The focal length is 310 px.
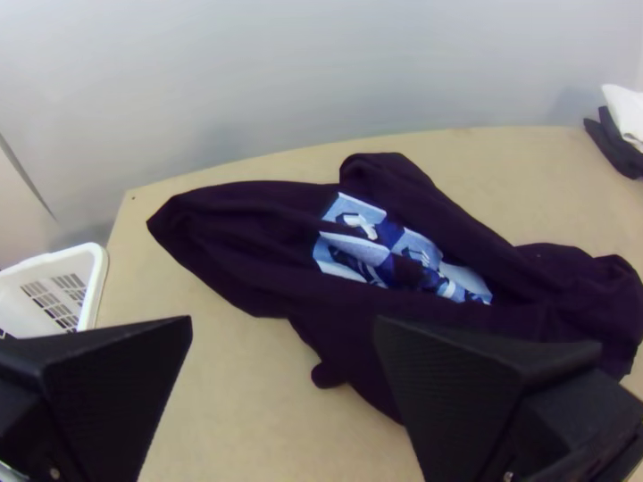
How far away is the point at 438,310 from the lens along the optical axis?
225mm

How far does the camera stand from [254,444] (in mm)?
217

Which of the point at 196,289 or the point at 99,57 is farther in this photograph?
the point at 99,57

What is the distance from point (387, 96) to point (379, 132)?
0.271 feet

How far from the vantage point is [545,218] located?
13.55 inches

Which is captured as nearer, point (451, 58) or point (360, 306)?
point (360, 306)

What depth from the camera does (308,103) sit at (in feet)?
1.78

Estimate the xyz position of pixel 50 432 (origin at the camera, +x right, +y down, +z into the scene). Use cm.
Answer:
(-4.8, 3.5, 3.1)

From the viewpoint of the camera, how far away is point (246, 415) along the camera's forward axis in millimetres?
234

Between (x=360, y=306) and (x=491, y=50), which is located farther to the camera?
(x=491, y=50)

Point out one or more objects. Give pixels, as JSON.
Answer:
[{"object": "t-shirt", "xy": [259, 242]}]

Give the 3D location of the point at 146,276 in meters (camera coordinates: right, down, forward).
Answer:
(-0.219, 0.044, 0.340)

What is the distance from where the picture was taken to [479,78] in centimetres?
53.3

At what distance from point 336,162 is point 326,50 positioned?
22.0 cm

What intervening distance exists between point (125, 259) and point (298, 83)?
41.6 centimetres

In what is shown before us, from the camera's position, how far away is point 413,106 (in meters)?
0.57

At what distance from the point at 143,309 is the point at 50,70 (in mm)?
517

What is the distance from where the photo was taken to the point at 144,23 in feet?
1.17
